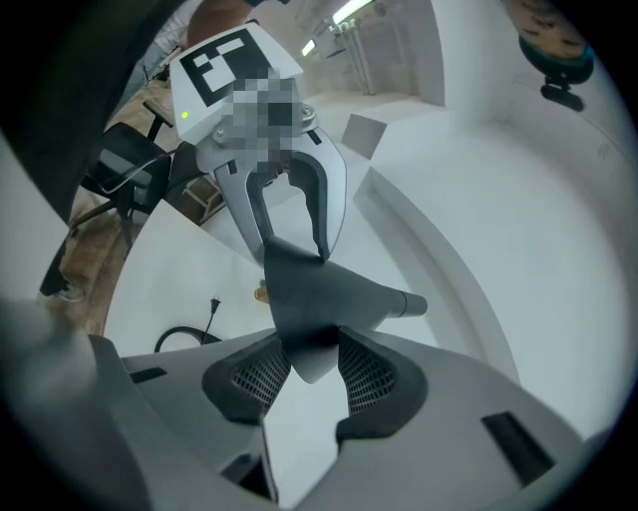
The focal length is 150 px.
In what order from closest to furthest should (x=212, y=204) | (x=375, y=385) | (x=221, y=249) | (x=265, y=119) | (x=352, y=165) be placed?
(x=375, y=385)
(x=265, y=119)
(x=221, y=249)
(x=352, y=165)
(x=212, y=204)

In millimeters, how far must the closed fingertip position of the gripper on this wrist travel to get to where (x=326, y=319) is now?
14

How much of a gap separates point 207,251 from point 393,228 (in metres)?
0.778

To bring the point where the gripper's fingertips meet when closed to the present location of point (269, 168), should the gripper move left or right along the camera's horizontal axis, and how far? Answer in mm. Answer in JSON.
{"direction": "left", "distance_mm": 36}

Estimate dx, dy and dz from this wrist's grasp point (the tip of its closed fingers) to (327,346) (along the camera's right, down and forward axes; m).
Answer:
(0.014, 0.023, 0.004)

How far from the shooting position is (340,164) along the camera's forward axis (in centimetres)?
11.4

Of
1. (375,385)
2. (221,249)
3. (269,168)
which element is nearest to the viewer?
(375,385)

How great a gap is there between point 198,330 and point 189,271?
0.537 ft

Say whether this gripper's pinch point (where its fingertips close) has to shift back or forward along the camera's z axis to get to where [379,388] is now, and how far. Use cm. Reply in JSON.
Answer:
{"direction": "back", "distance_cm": 4.8}

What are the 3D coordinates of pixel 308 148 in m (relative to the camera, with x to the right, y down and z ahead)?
(-0.009, -0.084, 0.108)

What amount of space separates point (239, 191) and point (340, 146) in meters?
1.035

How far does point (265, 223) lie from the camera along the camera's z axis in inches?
5.17

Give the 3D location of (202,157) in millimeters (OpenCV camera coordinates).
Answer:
(-92, -75, 90)

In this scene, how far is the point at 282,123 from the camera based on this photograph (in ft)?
0.305

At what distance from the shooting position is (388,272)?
591 millimetres

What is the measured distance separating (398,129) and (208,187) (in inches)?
80.74

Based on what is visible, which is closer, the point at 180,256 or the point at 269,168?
the point at 269,168

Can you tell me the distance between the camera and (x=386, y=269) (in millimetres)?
600

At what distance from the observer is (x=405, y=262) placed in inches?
22.98

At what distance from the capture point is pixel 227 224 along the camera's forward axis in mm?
1109

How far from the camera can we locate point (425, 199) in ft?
1.663

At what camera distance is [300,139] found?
0.342 feet

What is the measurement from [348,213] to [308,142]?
74.6cm

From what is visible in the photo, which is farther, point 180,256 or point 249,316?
point 249,316

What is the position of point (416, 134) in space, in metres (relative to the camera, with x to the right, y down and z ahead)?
(0.519, -0.636, 0.604)

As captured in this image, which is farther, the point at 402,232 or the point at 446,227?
the point at 402,232

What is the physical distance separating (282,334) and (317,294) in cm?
3.8
